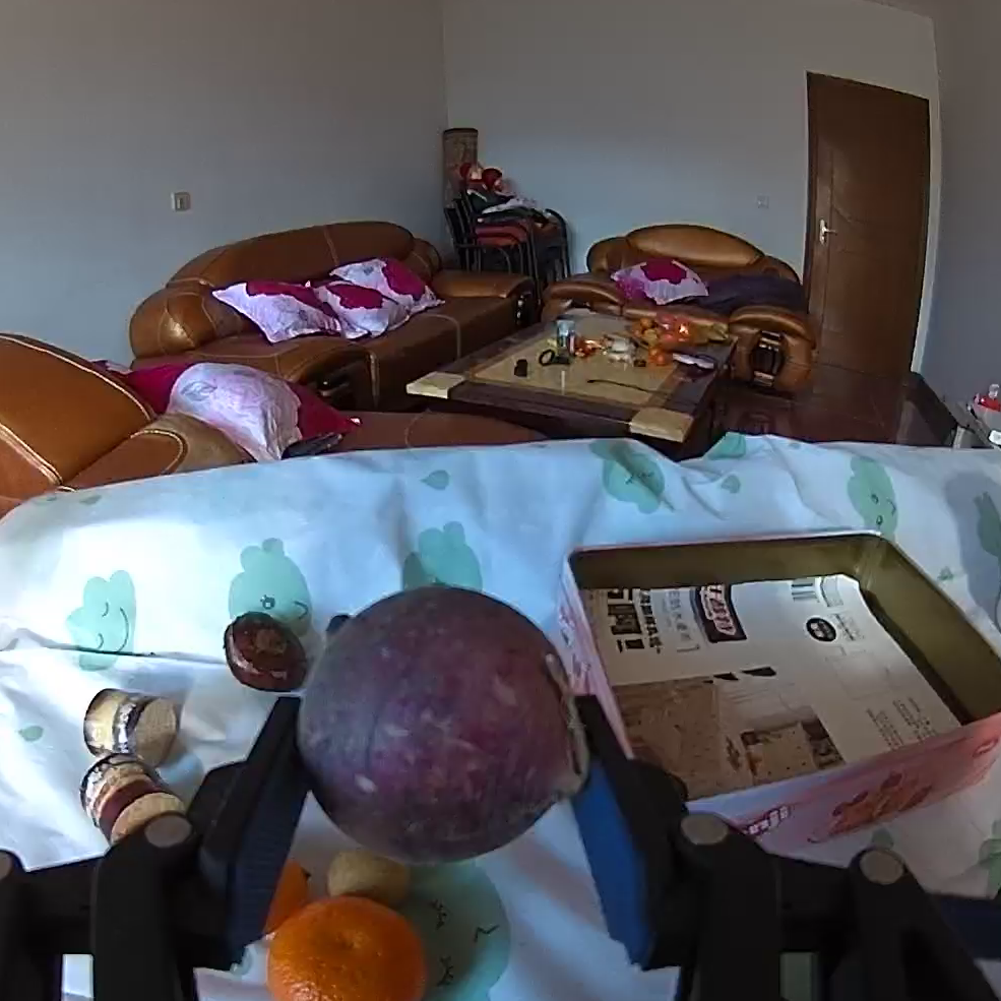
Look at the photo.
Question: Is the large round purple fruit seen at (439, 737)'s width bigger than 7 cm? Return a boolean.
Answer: false

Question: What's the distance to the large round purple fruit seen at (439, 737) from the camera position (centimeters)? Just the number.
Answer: 8.7

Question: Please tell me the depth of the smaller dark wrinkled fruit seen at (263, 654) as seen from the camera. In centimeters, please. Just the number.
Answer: 27.4

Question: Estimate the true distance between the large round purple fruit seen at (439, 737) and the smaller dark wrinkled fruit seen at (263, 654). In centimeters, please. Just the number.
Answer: 20.4

